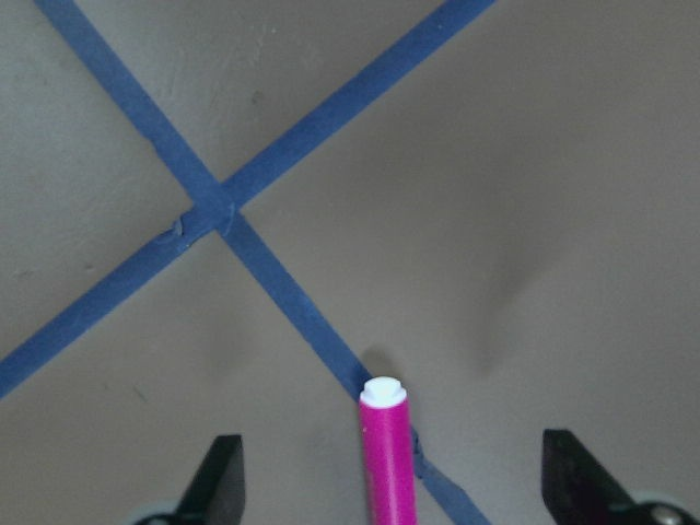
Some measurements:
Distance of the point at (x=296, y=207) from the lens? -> roughly 6.5 inches
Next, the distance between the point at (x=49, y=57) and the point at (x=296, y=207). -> roughly 3.6 inches
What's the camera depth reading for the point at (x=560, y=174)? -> roughly 6.5 inches
